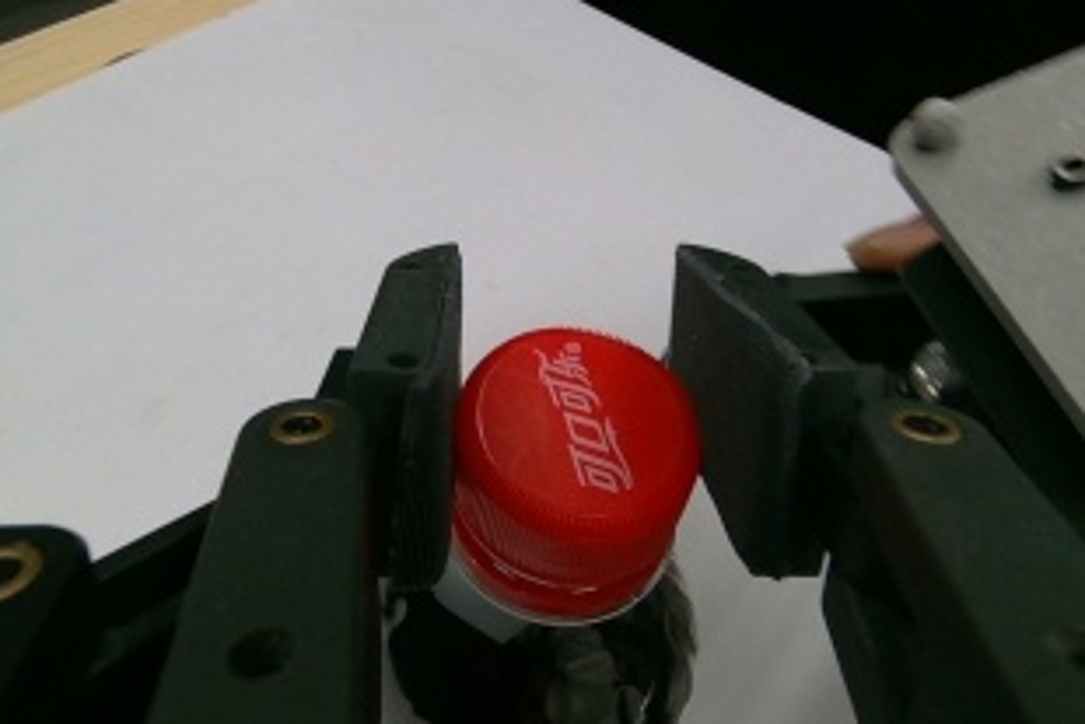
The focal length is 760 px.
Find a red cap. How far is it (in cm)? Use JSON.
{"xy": [579, 431], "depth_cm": 9.1}
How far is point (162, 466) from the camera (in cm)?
28.5
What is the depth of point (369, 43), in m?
0.470
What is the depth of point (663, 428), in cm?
9.1
